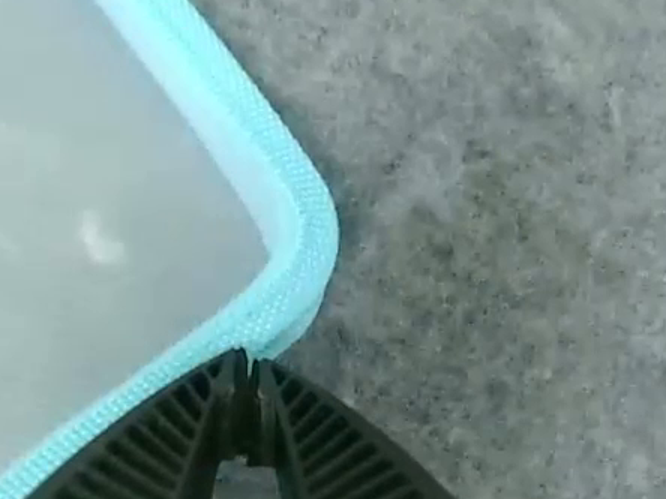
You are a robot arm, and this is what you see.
(1) Calculate the distance from pixel (485, 355) to pixel (468, 200).
A: 3.7 centimetres B: 2.1 centimetres
Solution: A: 3.7 centimetres
(2) distance pixel (272, 342) and pixel (642, 128)
A: 25.4 centimetres B: 55.4 centimetres C: 11.6 centimetres D: 120.8 centimetres
Solution: C: 11.6 centimetres
(3) Compared with pixel (315, 261), is pixel (642, 128) farther from the camera?
A: No B: Yes
Solution: B: Yes
(4) Tell me how far into the scene pixel (468, 200) sits, measured from the camera.
A: 16.5 centimetres B: 35.9 centimetres
Solution: A: 16.5 centimetres
(5) What's the distance from my viewpoint to pixel (147, 161)?
A: 14.6 centimetres B: 31.0 centimetres C: 65.7 centimetres D: 139.1 centimetres
Solution: A: 14.6 centimetres
